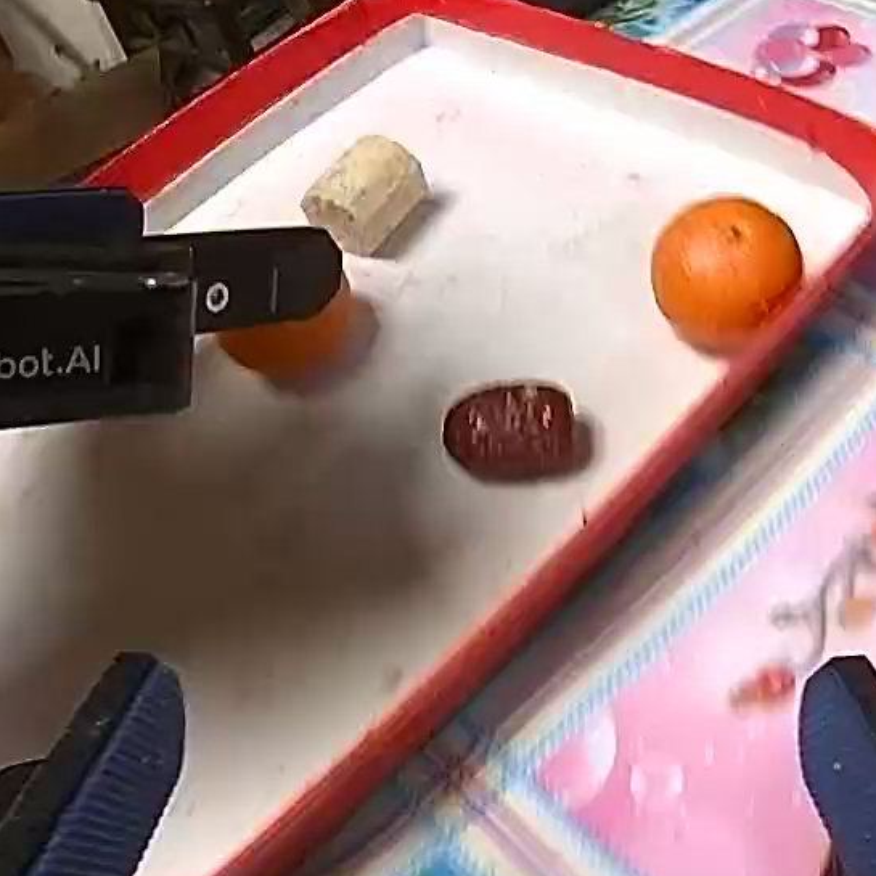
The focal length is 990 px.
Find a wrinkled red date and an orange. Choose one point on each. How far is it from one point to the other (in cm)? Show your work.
Wrinkled red date: pixel (508, 434), depth ≈ 21.6 cm
Orange: pixel (722, 267), depth ≈ 21.9 cm
Gap across the image ≈ 6.2 cm
Depth gap = 21.9 − 21.6 = 0.3 cm
Straight-line distance = √(gap across the image² + depth gap²) = √(6.2² + 0.3²) = 6.2 cm
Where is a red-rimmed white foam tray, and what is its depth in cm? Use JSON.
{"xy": [302, 550], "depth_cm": 22.3}
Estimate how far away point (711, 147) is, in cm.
27.9
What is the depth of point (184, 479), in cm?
24.4
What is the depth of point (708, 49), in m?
0.342
